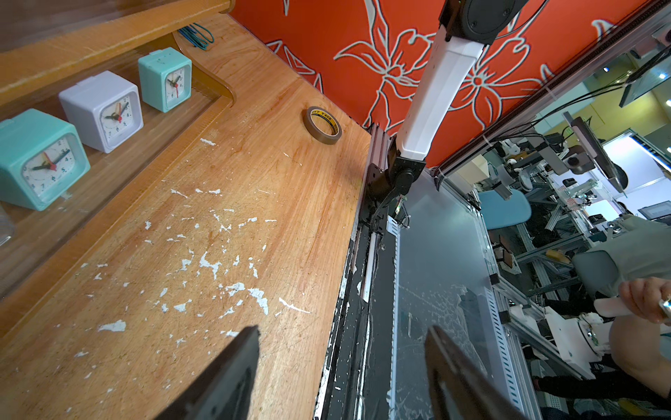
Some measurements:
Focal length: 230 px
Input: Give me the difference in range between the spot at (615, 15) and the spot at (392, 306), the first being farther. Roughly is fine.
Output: about 8 cm
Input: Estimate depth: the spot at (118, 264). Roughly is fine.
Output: about 24 cm
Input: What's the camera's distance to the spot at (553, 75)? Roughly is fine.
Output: about 61 cm
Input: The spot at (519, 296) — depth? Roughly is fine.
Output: about 72 cm
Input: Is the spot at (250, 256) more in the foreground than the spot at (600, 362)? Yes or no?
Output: yes
